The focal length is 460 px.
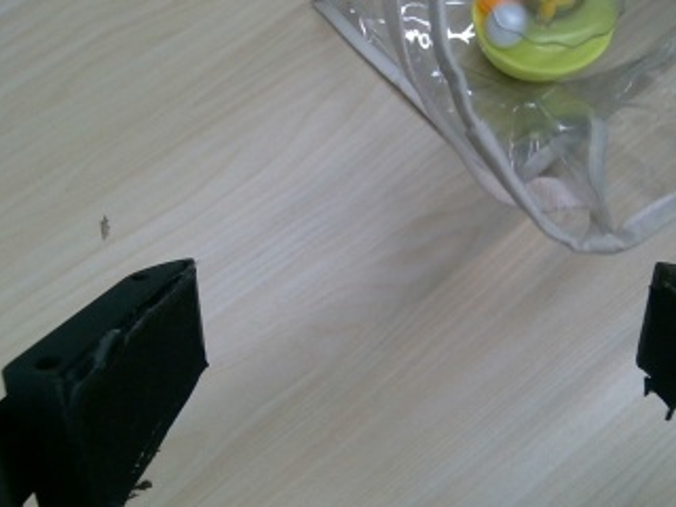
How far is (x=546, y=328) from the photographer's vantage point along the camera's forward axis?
0.26 metres

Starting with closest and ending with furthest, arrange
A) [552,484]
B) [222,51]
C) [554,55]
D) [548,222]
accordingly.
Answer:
[548,222]
[552,484]
[554,55]
[222,51]

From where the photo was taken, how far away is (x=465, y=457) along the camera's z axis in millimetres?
247

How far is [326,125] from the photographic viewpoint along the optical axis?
1.016ft

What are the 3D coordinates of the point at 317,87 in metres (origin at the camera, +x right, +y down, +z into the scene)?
(-0.013, -0.114, 0.318)

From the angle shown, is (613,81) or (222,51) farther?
(222,51)

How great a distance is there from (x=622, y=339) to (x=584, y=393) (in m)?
0.04

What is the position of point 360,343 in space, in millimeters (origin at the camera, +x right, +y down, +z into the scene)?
(14, 53, 269)

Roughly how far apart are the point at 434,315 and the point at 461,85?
14.7cm

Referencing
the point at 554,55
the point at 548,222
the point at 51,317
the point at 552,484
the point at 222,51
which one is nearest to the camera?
the point at 548,222

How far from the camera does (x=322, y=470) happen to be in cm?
25.4

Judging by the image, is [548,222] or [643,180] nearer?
[548,222]

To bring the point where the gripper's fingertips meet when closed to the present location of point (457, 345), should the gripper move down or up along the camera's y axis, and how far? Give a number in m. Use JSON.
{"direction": "down", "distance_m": 0.046}

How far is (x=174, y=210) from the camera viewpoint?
0.999 feet

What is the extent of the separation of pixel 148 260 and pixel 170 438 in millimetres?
107

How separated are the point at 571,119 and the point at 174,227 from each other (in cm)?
26.7

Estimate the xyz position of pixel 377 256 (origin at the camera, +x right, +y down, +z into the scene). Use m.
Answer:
(0.025, 0.002, 0.282)

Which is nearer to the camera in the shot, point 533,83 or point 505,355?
point 505,355

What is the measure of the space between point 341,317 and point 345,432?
0.06 m

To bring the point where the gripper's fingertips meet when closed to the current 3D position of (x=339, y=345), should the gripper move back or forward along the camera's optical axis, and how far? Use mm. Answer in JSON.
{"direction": "forward", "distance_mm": 158}

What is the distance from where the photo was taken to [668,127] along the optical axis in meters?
0.28

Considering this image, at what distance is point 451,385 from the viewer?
25.8 cm

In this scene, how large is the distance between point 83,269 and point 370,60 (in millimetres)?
232

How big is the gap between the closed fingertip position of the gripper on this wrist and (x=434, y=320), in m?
0.16

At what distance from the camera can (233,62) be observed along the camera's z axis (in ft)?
1.08

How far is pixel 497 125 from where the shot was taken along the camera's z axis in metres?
0.29

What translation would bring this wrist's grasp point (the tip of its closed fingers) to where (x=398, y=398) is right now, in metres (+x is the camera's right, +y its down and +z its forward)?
(0.015, 0.075, 0.147)
